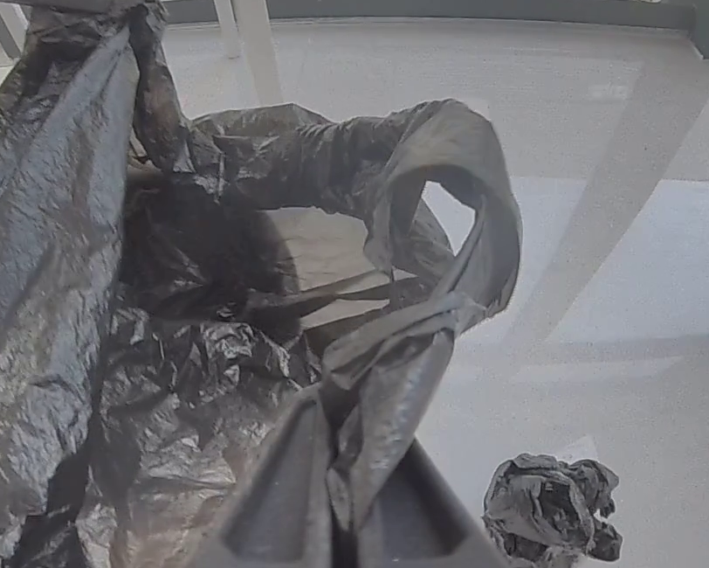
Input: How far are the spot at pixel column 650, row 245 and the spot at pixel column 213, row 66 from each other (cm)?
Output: Approx. 73.7 cm
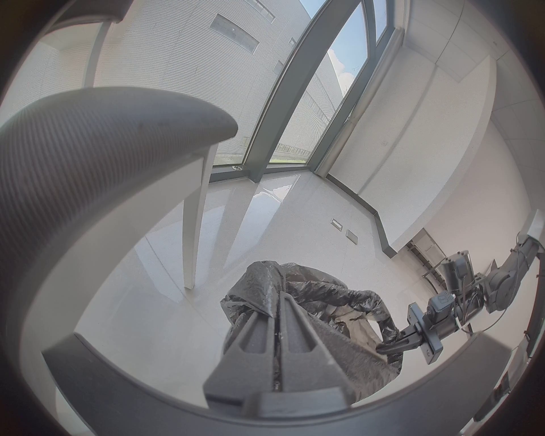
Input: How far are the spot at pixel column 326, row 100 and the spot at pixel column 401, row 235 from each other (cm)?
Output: Approx. 161.6 cm
